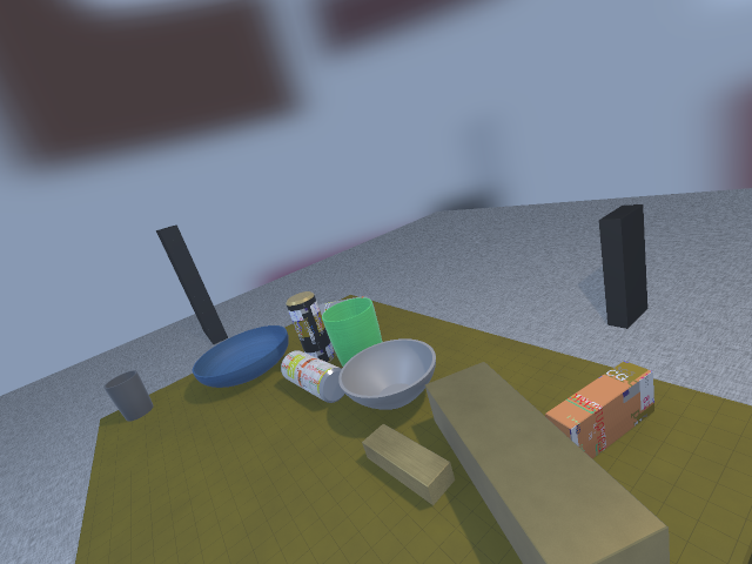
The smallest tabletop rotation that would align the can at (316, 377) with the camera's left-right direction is 48°.
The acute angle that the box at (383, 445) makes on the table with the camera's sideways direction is 49°.
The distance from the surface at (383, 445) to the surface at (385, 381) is 0.15 m.
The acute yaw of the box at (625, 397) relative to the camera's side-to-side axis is 25°.
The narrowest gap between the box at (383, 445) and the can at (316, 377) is 0.12 m.
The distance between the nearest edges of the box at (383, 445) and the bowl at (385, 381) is 0.02 m.
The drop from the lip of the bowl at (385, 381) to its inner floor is 0.05 m.
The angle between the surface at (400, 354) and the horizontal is 57°.
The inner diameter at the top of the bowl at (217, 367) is 0.18 m.
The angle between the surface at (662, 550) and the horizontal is 90°.
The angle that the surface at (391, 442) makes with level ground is 0°.
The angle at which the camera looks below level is 18°.
